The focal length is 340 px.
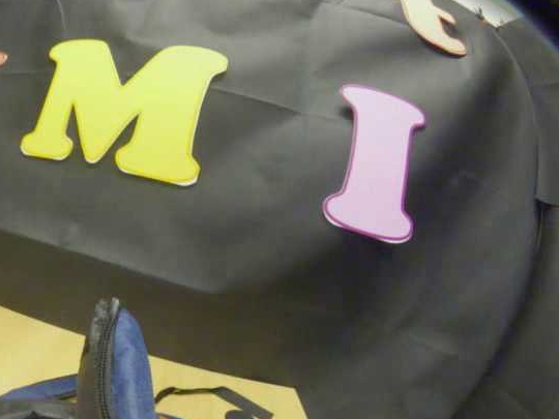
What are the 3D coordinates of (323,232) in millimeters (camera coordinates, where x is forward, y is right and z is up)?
(535, 72, -39)

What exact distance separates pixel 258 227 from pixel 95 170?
0.30 m

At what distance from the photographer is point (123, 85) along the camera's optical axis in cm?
52.4

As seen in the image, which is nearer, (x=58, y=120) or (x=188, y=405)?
(x=188, y=405)

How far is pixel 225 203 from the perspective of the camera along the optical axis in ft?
1.74

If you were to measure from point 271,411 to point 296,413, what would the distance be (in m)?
0.06

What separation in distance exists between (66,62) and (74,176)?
11.22 inches

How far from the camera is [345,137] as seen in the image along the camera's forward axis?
1.795 ft

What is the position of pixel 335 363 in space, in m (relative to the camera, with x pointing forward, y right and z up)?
(0.592, 0.136, -0.329)

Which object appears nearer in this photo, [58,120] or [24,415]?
[24,415]

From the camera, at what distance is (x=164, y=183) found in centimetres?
52.4

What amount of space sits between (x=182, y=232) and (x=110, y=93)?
32.4 cm

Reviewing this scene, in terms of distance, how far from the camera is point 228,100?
21.43 inches

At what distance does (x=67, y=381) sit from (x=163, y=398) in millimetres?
160

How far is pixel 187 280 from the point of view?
0.51m

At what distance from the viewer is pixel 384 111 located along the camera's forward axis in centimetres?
54.7

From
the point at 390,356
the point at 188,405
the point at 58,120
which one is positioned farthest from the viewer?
the point at 390,356

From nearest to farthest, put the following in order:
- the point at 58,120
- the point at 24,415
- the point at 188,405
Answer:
the point at 24,415 < the point at 188,405 < the point at 58,120

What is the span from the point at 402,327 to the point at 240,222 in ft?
1.29

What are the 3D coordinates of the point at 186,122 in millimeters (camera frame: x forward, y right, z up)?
(534, -144, 172)

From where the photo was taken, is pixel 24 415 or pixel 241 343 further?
pixel 241 343

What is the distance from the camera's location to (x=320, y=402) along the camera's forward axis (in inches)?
23.08

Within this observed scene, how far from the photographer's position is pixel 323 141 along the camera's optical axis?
547mm
